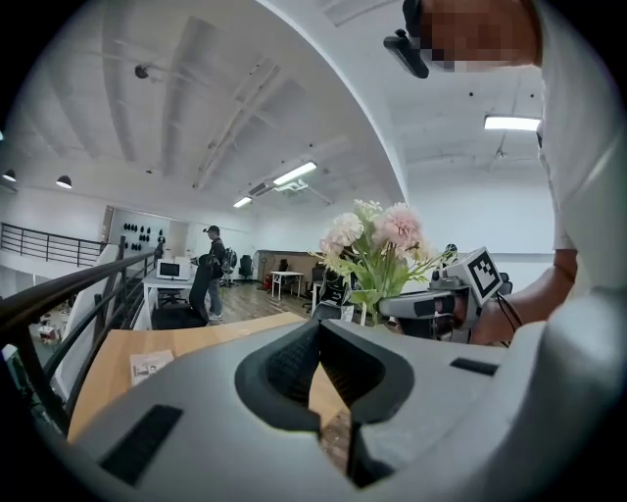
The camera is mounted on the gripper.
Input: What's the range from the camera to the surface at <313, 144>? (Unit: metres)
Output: 2.499 metres
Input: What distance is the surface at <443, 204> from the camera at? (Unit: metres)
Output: 2.201 metres
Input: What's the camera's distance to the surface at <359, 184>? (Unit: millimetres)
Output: 3555 millimetres
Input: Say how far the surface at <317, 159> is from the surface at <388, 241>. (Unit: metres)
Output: 3.342 metres
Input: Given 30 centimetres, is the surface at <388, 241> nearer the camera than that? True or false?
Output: True
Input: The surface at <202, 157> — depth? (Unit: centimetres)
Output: 280.0 centimetres
